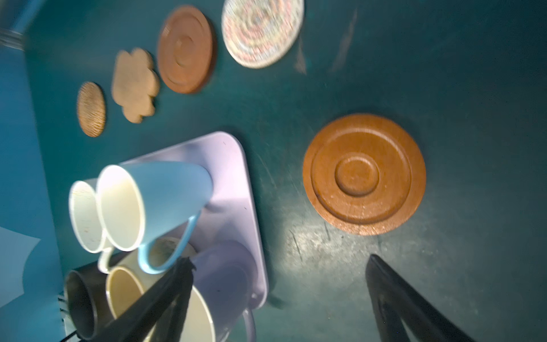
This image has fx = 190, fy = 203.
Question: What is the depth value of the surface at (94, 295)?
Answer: 24.9 centimetres

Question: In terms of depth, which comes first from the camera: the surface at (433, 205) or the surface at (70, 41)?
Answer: The surface at (433, 205)

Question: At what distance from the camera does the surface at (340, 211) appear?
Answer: 20.1 centimetres

